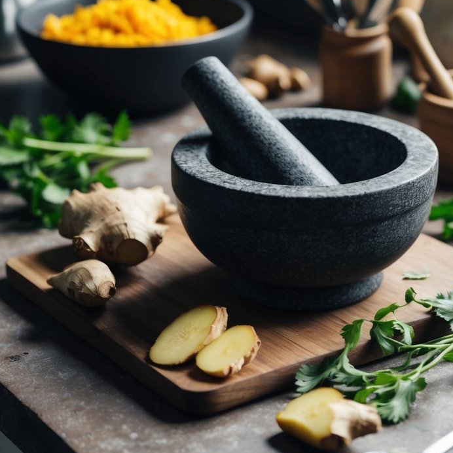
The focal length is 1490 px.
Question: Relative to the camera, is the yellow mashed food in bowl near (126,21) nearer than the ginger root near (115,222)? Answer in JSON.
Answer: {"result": false}

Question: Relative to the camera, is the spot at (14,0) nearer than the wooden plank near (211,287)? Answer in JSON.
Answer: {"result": false}

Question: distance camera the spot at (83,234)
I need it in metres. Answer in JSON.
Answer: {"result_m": 1.002}

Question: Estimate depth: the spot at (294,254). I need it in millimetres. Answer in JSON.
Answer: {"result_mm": 912}

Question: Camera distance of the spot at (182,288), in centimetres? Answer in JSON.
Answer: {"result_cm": 99.3}

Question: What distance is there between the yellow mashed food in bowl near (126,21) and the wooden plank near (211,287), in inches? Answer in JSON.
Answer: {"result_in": 16.1}

